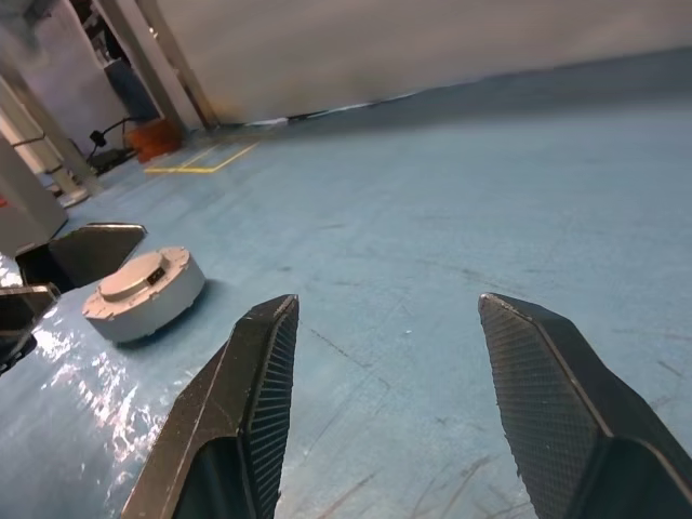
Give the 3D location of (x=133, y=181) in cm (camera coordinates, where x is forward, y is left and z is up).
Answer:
(91.2, 44.0, 16.7)

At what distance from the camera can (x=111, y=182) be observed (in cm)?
95.2

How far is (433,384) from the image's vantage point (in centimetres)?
21.5

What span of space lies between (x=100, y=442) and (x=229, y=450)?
10.67 inches

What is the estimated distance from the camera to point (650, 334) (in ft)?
0.642

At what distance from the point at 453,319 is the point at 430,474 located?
9.2cm

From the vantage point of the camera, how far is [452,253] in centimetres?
30.2

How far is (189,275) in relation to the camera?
1.178 feet

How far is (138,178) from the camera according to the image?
911 millimetres

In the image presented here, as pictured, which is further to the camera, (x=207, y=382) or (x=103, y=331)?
(x=103, y=331)

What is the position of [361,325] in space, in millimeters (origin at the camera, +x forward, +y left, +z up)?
(270, -15, -43)

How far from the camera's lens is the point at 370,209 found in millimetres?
412

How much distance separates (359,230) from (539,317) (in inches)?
11.97

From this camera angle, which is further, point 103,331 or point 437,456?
point 103,331

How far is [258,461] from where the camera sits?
6.8cm

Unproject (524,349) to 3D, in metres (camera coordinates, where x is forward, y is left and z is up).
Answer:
(0.083, -0.037, -0.018)

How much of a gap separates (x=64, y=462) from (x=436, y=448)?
241mm

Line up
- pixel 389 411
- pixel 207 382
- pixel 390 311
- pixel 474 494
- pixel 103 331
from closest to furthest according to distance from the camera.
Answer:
1. pixel 207 382
2. pixel 474 494
3. pixel 389 411
4. pixel 390 311
5. pixel 103 331

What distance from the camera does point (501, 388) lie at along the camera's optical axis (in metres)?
0.096

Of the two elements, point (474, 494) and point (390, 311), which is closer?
point (474, 494)

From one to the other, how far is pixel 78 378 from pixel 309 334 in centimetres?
21.4

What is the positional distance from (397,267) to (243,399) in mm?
251

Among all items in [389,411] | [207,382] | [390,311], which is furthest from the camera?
[390,311]
